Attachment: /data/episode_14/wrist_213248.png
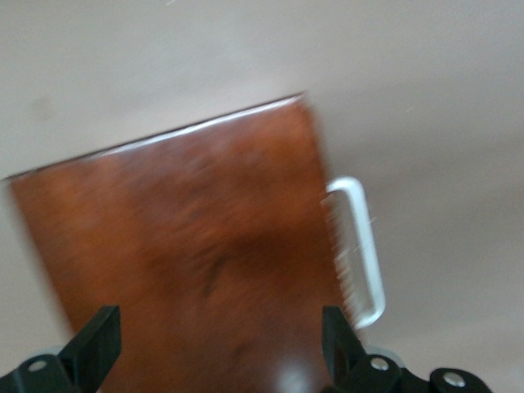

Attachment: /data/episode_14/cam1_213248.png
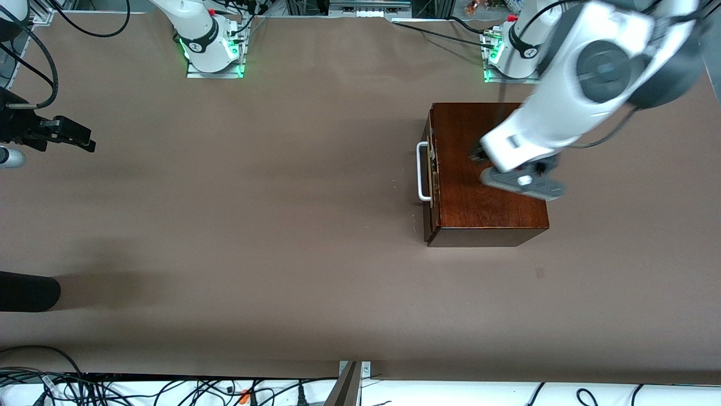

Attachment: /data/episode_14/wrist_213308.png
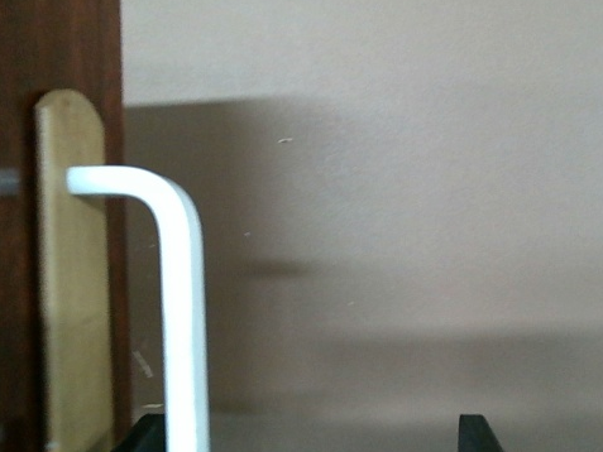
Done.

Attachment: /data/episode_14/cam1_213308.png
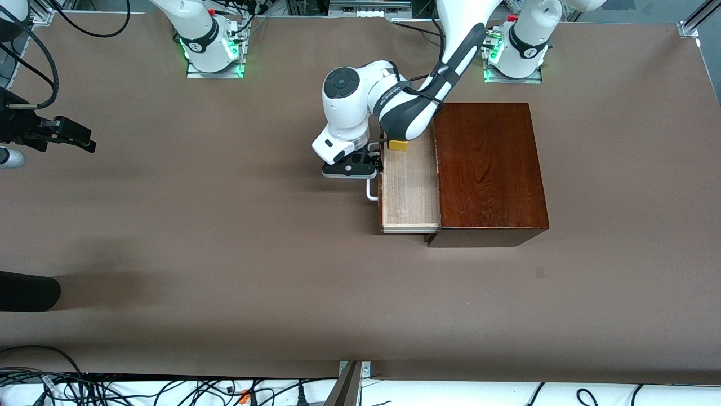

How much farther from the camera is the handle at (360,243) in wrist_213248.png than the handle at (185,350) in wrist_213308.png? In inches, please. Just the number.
15.3
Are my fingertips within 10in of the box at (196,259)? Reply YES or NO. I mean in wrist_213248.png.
YES
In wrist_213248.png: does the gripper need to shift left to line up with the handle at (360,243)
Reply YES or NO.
NO
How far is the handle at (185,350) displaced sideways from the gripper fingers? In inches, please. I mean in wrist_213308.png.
left by 1.3
